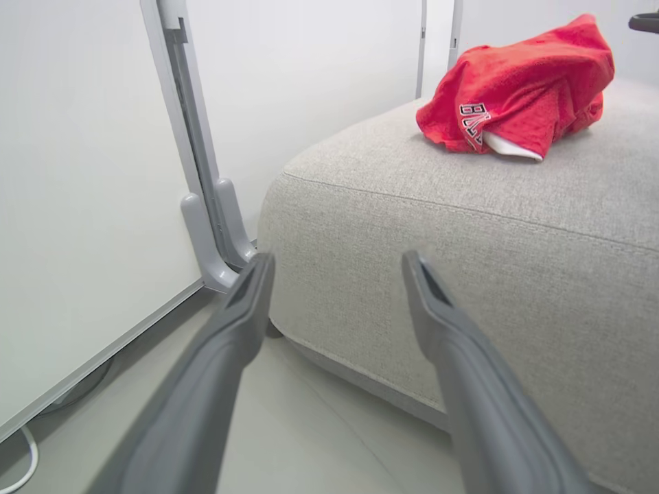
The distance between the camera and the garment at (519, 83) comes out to 278 mm.
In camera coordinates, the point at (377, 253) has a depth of 314 mm.
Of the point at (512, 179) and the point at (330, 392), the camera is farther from the point at (330, 392).
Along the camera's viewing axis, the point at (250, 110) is 661 mm out.
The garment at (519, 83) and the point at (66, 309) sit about 597 mm from each other.
